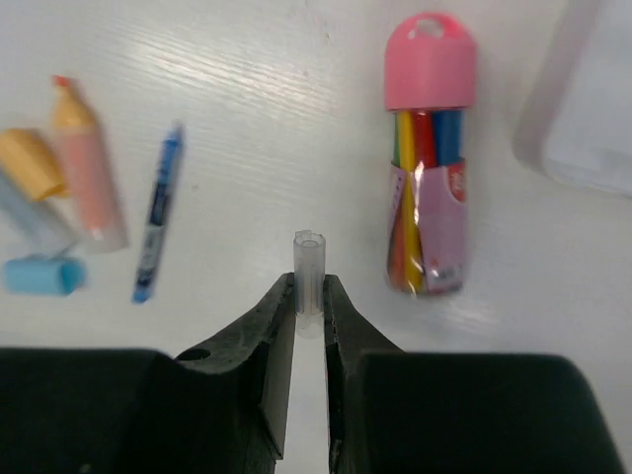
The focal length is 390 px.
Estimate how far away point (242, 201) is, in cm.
23.2
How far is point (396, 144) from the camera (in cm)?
18.9
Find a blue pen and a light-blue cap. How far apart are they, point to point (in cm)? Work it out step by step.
Blue pen: pixel (172, 150), depth ≈ 22.1 cm
Light-blue cap: pixel (60, 276), depth ≈ 24.3 cm
Difference across the image ≈ 11.0 cm
Depth difference = 24.3 − 22.1 = 2.2 cm
Distance = √(difference across the image² + depth difference²) = √(11.0² + 2.2²) = 11.2 cm
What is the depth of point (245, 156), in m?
0.223
